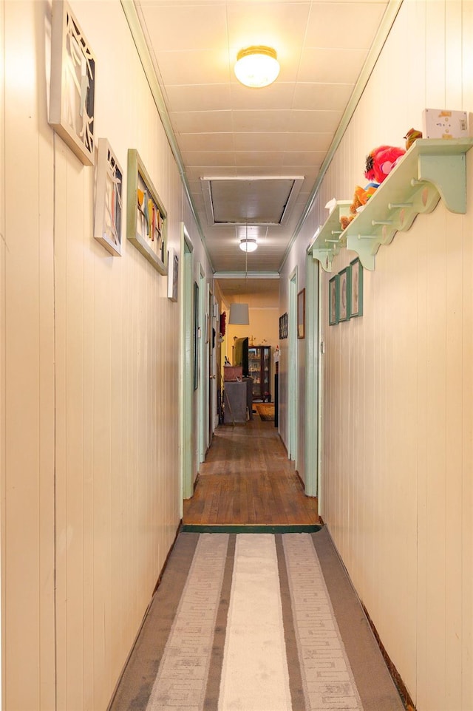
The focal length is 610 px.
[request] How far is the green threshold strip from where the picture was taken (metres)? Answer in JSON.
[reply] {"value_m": 4.01}
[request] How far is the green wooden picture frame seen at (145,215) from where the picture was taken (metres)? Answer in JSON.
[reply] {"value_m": 2.74}
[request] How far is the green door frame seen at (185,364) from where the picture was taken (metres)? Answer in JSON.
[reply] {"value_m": 4.59}
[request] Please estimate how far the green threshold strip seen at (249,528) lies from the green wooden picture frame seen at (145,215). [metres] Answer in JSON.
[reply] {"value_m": 2.21}
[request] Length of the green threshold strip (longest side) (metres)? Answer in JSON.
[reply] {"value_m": 0.91}
